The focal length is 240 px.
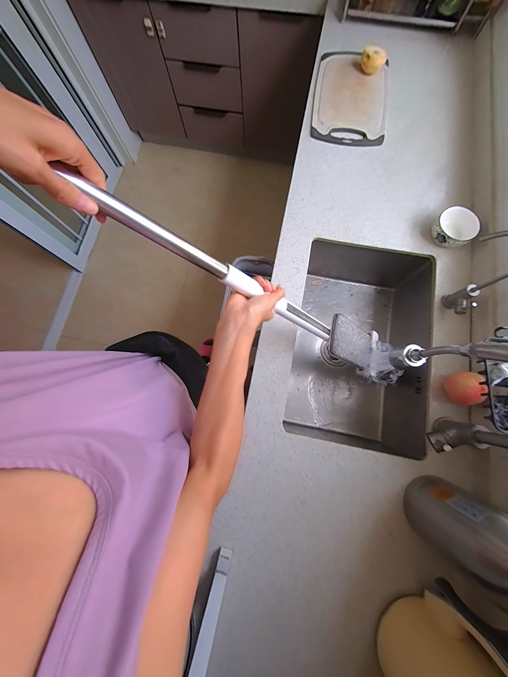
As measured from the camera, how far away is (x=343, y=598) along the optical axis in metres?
0.50

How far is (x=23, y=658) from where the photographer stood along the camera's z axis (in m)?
0.11

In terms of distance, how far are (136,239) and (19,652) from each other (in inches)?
64.32

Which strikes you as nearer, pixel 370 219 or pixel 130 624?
pixel 130 624

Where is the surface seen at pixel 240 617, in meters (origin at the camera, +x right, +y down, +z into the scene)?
(-0.029, 0.588, 0.500)

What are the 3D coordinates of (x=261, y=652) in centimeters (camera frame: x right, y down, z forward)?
(1.6, 64.5, 48.8)

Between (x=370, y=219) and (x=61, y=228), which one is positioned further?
(x=61, y=228)

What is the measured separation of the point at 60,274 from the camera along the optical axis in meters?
1.45

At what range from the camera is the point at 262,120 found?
4.549ft

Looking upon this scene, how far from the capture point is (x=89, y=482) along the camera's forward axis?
0.658 feet

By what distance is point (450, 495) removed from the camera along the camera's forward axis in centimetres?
44.9

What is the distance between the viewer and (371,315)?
2.764 ft

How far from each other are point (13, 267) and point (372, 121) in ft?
6.65

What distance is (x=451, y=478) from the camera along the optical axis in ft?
1.71

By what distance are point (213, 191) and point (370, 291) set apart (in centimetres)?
140.0

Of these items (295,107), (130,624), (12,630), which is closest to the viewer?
(12,630)

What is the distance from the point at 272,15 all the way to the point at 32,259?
174.2cm

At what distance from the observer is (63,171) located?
221 mm

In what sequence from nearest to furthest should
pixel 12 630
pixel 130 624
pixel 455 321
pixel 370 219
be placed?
pixel 12 630
pixel 130 624
pixel 455 321
pixel 370 219

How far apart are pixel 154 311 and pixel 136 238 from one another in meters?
0.46

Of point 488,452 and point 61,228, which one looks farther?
point 61,228

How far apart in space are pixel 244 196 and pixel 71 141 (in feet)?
5.57

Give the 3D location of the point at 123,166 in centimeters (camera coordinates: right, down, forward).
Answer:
(-88.5, -116.7, 161.3)
